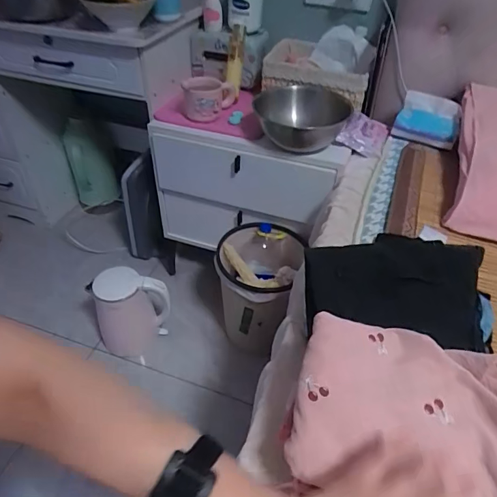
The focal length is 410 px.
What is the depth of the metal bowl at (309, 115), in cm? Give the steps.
Endpoints: (253, 110), (353, 110)
Real size ~ 23.0 cm
Size in the image = 353 - 253 = 100 px
Depth = focal length * real size / size in the image = 410 * 23.0 / 100 = 94.3 cm
